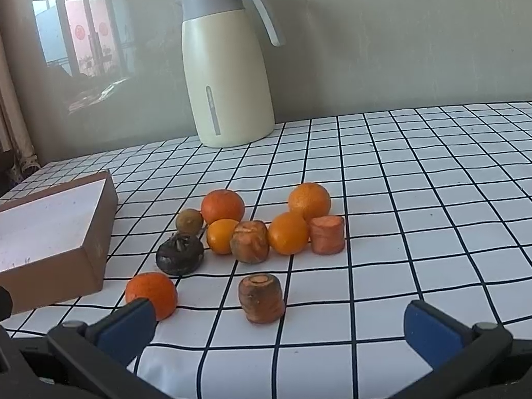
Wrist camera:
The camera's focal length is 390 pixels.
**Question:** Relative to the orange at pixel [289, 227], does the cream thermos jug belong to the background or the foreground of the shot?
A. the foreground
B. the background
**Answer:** B

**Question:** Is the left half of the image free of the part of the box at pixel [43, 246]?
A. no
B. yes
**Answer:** A

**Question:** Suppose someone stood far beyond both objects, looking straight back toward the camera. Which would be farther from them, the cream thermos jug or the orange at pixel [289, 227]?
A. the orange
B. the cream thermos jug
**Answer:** A

